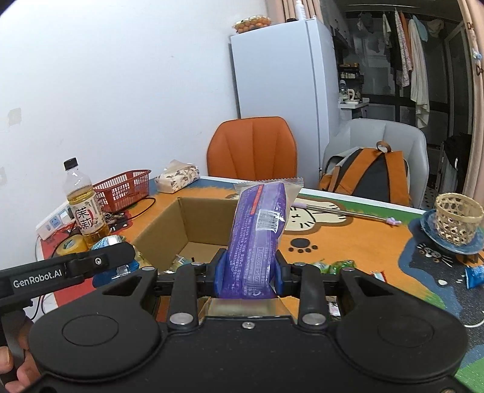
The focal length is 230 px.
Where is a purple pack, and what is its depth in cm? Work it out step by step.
Location: (257, 239)
Endpoints: (230, 237), (278, 244)
Span in the image = √((278 - 230)² + (244 - 237)²) = 49 px
True span ≈ 2.9 cm
Distance = focal length × true span / span in the image = 230 × 2.9 / 49 = 13.6 cm
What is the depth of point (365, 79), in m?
2.58
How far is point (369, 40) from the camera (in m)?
2.42
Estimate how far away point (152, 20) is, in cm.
72.8
